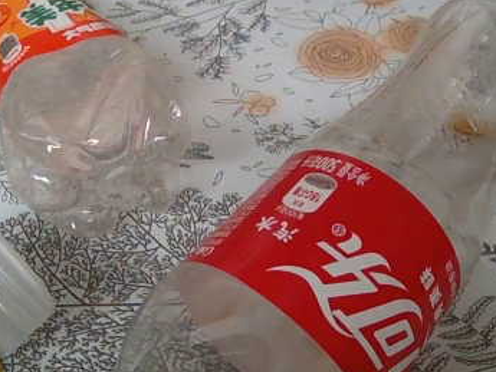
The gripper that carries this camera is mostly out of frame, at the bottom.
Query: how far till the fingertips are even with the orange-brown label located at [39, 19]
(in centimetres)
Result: ~13.1 centimetres
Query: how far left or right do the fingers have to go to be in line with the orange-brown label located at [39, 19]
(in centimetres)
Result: left: 8.4 centimetres
